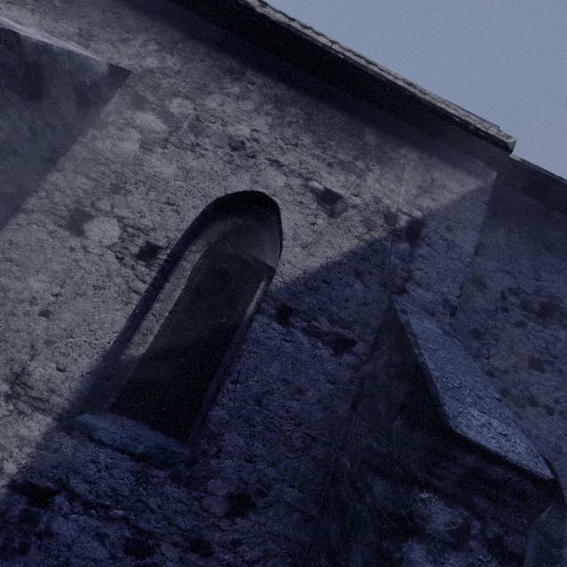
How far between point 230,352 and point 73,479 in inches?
62.0

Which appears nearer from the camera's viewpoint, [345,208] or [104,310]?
[104,310]

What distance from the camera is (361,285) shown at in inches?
117

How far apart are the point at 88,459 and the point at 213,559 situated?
4.23 ft

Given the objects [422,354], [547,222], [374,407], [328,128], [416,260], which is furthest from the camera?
[547,222]

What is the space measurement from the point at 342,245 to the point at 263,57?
8.38ft

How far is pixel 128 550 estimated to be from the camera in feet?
7.25

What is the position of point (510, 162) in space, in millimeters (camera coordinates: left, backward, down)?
(-2818, -3516, -1500)

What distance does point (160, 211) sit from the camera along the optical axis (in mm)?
2855

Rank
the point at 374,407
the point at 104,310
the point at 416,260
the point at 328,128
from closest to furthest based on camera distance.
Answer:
the point at 374,407 → the point at 104,310 → the point at 416,260 → the point at 328,128

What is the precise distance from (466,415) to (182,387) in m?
2.41

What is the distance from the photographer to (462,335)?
338cm

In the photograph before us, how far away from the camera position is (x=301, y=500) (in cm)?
245

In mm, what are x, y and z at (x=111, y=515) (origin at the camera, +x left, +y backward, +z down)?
(1365, -2246, 1835)

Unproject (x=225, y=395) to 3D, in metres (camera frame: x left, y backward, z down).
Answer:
(0.52, -2.55, 1.01)

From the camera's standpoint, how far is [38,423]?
2.32 meters

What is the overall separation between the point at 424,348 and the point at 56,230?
3431mm

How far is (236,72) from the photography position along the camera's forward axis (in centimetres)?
336

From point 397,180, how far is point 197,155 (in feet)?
7.50

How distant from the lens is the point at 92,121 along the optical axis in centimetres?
297

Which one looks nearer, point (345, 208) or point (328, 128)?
point (345, 208)

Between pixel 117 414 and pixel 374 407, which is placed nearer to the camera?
pixel 374 407

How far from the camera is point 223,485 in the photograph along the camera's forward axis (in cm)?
239
